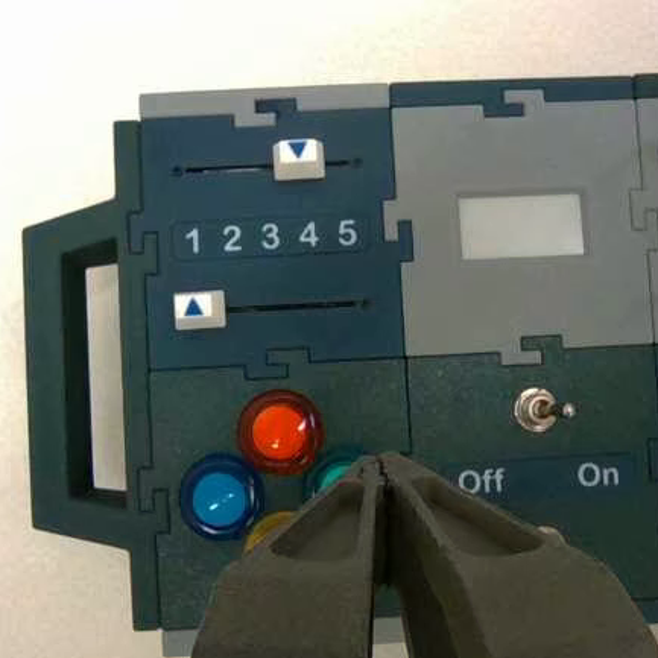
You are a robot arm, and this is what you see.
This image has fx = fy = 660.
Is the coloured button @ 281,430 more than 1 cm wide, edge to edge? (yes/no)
Yes.
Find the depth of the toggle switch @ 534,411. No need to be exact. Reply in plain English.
The camera's distance to the toggle switch @ 534,411 comes out to 26 cm.
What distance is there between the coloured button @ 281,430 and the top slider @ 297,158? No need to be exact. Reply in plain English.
The estimated distance from the top slider @ 297,158 to the coloured button @ 281,430 is 10 cm.
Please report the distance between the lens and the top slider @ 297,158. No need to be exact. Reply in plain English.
The range from the camera to the top slider @ 297,158 is 25 cm.
